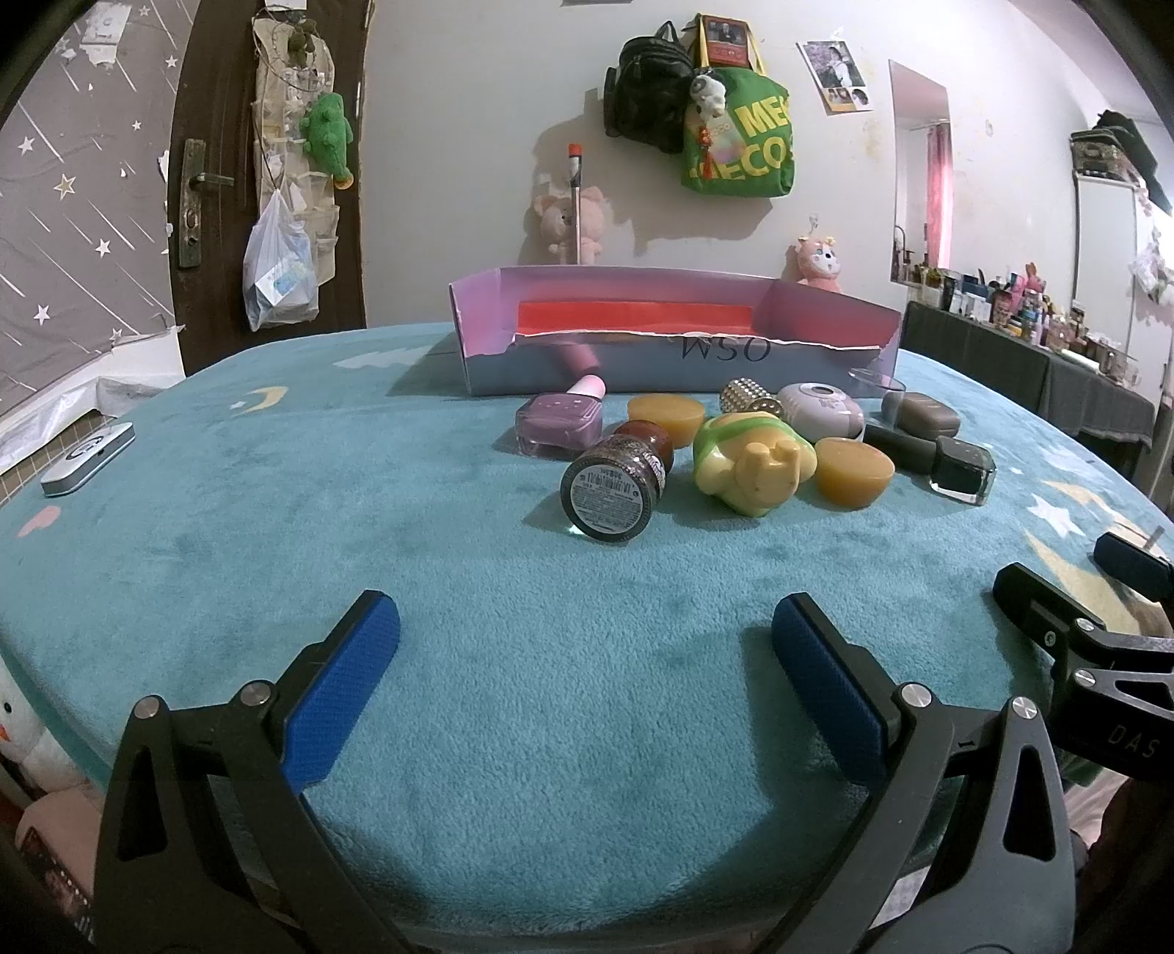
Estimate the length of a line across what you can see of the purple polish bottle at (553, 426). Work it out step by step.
Actual span ≈ 4.4 cm
Edges: (516, 445), (602, 403)
Apparent span = √((602 - 516)² + (445 - 403)²) = 96 px
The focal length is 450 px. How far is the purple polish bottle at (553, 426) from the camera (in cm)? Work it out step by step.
Distance = focal length × actual span / apparent span = 450 × 4.4 / 96 = 20.6 cm
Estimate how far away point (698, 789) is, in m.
0.071
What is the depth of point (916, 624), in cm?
10.3
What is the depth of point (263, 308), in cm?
70.7
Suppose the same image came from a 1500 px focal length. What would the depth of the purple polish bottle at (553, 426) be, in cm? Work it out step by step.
Distance = focal length × actual span / apparent span = 1500 × 4.4 / 96 = 68.8 cm
